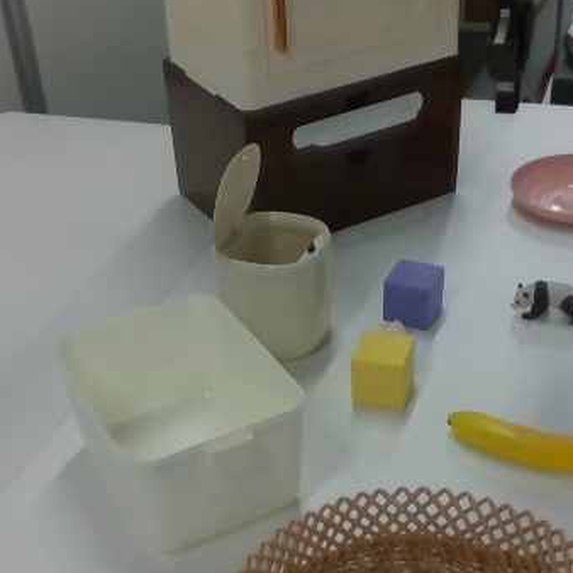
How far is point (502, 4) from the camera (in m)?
0.97
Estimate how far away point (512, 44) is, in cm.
96.7
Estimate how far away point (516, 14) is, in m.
0.97
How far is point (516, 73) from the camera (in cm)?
100.9
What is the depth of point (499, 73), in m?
1.01
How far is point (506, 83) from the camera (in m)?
1.04
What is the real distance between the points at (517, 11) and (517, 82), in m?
0.08
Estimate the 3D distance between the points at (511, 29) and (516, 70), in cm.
4.1
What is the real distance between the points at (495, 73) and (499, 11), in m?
0.06
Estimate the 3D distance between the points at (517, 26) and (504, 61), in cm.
3.5
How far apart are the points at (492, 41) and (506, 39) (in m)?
0.01
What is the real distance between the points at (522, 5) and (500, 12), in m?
0.03
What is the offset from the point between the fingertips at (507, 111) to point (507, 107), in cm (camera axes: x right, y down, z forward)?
-0.4, 0.1, -1.6
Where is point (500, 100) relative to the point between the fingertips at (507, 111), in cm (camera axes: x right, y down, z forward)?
-1.1, -0.6, -1.8
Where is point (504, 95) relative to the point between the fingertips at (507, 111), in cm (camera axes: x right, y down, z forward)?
-0.9, -1.0, -2.2
